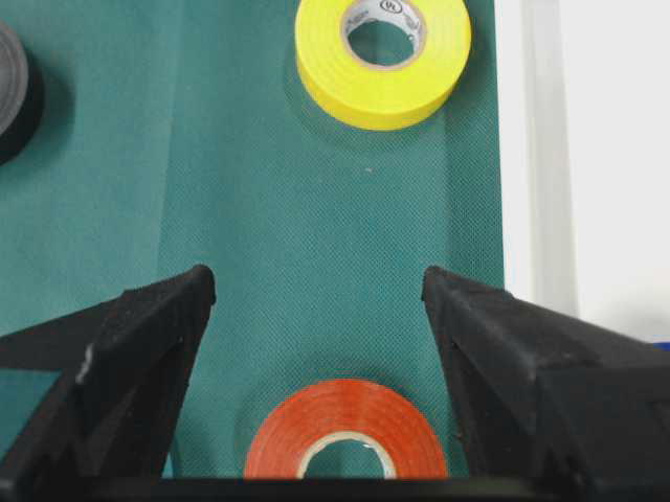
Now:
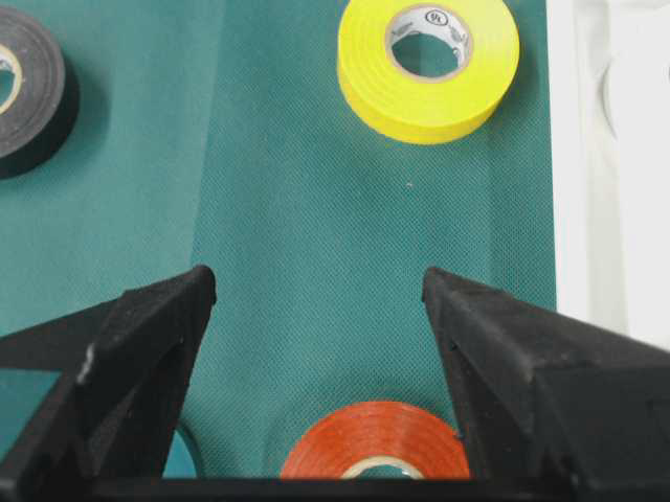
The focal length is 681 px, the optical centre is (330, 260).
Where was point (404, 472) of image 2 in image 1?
[366, 445]
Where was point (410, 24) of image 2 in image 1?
[366, 12]
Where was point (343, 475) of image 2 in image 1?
[308, 451]
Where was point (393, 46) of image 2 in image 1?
[349, 35]
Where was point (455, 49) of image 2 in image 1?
[411, 36]
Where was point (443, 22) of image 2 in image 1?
[397, 10]
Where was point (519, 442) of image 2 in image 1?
on the gripper
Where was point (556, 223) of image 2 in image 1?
[504, 206]
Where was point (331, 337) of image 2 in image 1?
[296, 319]
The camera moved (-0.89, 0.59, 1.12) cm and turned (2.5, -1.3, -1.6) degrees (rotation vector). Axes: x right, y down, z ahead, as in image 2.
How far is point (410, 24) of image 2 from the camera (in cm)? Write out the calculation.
Match in image 1: (366, 12)
Lens distortion: small
Corrected for the turn = (366, 12) rotated by (-2.5, 1.3, 1.6) degrees = (387, 46)
Disparity in x = 387 - 410 = -23 px
Pixels from centre = 387 - 330 = 57 px
Depth = (focal length · move right - pixels from centre · move ahead) / disparity = (681 · (-0.89) - 57 · 1.12) / (-23) = (-606.09 - 63.84) / (-23) = -669.93 / (-23) = 29.1 cm
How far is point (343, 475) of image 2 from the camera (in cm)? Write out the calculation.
Match in image 1: (308, 451)
Lens distortion: small
Corrected for the turn = (308, 451) rotated by (-2.5, 1.3, 1.6) degrees = (317, 483)
Disparity in x = 317 - 343 = -26 px
Pixels from centre = 317 - 330 = -13 px
Depth = (focal length · move right - pixels from centre · move ahead) / disparity = (681 · (-0.89) - (-13) · 1.12) / (-26) = (-606.09 - (-14.56)) / (-26) = -591.53 / (-26) = 22.8 cm
